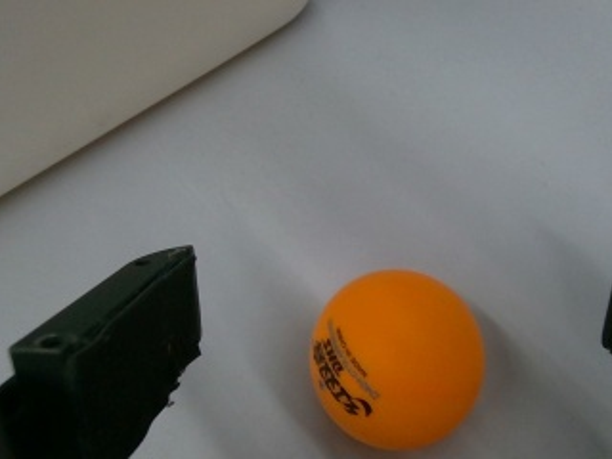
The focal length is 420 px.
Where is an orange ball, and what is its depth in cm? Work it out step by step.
Position in the image: (396, 358)
Edges: (335, 298), (458, 421)
Span in pixels = √((458 − 335)² + (421 − 298)²) = 174 px
Real span ≈ 3.7 cm
Distance = focal length × real span ÷ span in pixels = 420 × 3.7 ÷ 174 = 8.9 cm
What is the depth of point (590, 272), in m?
0.129
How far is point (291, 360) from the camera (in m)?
0.118
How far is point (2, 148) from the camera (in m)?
0.124
